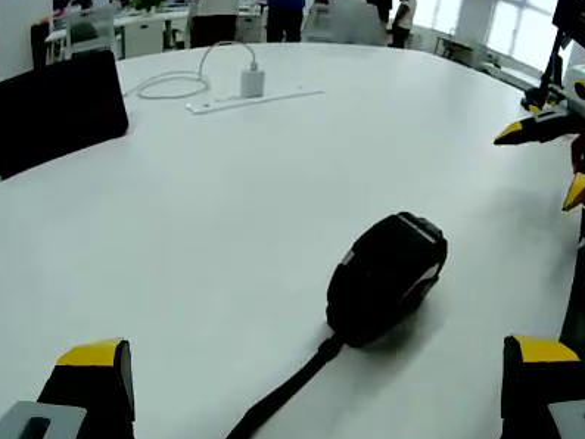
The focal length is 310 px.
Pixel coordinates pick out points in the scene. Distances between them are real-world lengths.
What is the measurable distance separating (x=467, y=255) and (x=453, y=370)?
138mm

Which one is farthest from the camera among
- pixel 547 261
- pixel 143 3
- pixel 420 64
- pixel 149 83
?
pixel 143 3

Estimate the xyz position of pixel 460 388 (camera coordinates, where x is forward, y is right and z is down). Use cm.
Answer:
(17.9, 11.5, 12.6)

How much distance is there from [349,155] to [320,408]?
33.8 centimetres

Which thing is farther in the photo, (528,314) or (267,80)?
(267,80)

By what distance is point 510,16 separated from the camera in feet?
11.77

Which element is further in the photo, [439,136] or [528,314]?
[439,136]

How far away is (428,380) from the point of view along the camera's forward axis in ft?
0.61

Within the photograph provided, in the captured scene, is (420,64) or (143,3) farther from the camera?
(143,3)

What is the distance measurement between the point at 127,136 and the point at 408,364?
1.517ft

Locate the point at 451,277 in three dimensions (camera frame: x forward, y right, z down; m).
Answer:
(0.263, 0.146, 0.057)

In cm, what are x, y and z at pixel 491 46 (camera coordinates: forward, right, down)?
(412.2, 348.6, -305.6)

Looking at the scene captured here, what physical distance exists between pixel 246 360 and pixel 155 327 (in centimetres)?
7.1

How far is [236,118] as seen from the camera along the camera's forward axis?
0.49m

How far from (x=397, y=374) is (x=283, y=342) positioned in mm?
83

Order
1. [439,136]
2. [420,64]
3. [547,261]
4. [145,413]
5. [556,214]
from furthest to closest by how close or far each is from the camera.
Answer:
[420,64] → [439,136] → [556,214] → [547,261] → [145,413]

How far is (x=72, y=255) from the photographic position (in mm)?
242

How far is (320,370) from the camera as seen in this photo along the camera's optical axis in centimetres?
19.5

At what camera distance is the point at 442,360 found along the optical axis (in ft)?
0.65

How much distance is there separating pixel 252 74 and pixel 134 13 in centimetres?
344.2

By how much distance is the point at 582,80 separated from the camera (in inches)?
8.48

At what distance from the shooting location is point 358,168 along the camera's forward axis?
15.86 inches

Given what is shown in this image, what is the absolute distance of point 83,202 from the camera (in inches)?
11.69
